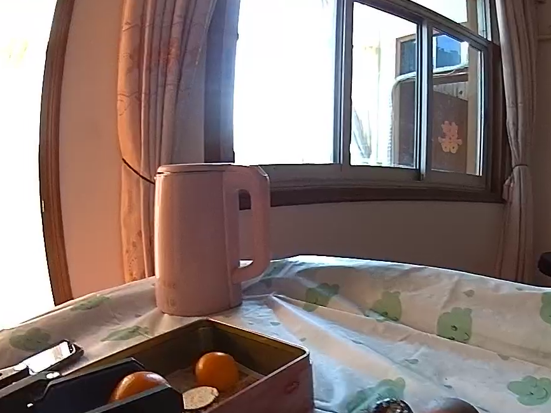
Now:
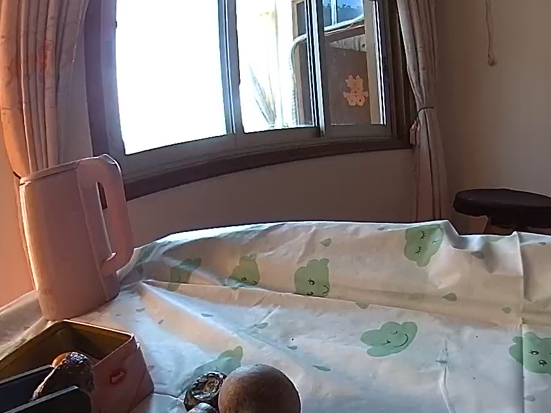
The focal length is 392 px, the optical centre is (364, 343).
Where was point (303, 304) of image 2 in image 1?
[447, 347]
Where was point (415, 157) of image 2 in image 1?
[506, 212]
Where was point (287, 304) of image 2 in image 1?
[432, 344]
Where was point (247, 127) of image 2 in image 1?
[353, 159]
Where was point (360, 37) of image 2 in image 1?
[459, 84]
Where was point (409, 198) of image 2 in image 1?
[496, 253]
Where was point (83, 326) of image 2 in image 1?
[231, 329]
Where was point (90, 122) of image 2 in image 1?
[205, 126]
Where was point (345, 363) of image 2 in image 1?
[499, 406]
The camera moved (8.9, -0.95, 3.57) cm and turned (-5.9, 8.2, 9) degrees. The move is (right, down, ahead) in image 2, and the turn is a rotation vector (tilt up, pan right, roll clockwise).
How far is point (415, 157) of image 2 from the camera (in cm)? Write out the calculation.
Match in image 1: (506, 212)
Lens distortion: too large to triangulate
Depth by eye ≈ 217.5 cm
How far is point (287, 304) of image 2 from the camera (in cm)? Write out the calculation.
Match in image 1: (432, 344)
Lens distortion: small
Corrected for the turn = (432, 344) rotated by (5.9, -8.2, -9) degrees = (372, 298)
Disparity in x = 372 - 287 = 85 px
Pixels from centre = 372 - 364 = 8 px
Depth = (focal length × move right - pixels from centre × move ahead) / disparity = (392 × 8.9 - 8 × 3.57) / 85 = (3488.8 - 28.56) / 85 = 3460.24 / 85 = 40.7 cm
